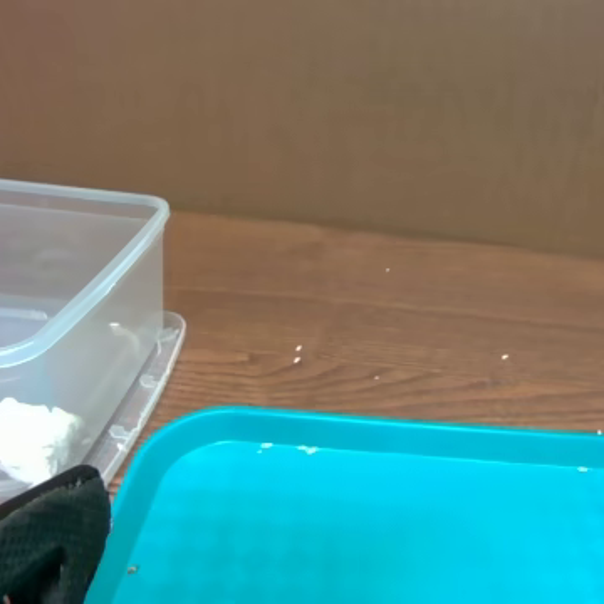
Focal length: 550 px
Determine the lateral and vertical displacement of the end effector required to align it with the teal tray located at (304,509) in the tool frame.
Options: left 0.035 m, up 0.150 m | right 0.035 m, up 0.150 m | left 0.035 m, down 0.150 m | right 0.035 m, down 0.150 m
left 0.035 m, down 0.150 m
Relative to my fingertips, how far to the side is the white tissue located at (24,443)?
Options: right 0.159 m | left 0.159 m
left 0.159 m
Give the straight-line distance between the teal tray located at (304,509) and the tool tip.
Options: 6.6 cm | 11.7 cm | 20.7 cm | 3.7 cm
20.7 cm
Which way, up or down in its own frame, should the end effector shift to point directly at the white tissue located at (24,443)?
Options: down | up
down
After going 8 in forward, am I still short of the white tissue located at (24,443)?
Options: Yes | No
No
